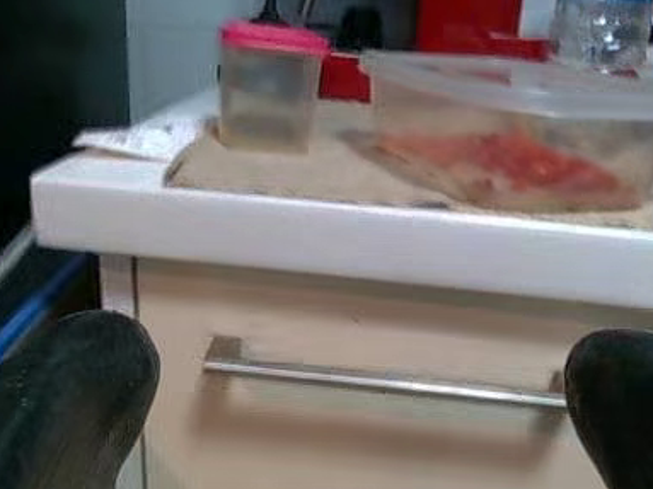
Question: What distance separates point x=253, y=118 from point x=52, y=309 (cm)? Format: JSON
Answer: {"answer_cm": 16.2}

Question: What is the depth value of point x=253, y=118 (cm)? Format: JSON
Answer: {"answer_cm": 41.9}

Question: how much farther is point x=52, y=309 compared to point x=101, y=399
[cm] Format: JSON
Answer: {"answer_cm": 31.7}

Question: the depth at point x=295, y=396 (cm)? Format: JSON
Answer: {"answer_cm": 37.1}

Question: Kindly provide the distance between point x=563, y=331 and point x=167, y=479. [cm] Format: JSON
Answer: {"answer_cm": 23.6}

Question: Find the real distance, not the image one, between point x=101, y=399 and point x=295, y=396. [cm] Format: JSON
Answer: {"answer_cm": 29.6}

